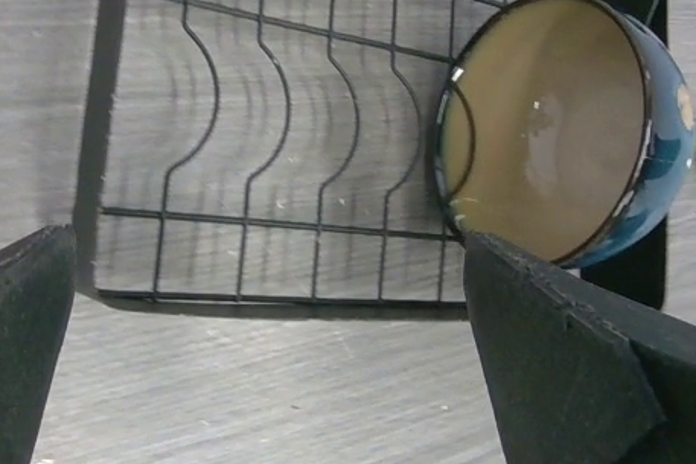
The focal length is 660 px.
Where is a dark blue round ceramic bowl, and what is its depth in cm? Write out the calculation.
Location: (562, 131)
Edges: (442, 91), (690, 163)
Size in pixels = √((690 - 442)² + (163 - 91)²) = 258 px
Real size ≈ 12.1 cm
Distance from the camera = focal length · real size / size in pixels = 660 · 12.1 / 258 = 31.0 cm
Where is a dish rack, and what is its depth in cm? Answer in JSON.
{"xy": [280, 40], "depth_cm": 31.7}
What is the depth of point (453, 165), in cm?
33.4
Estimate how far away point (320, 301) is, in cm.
29.1
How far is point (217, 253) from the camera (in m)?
0.295
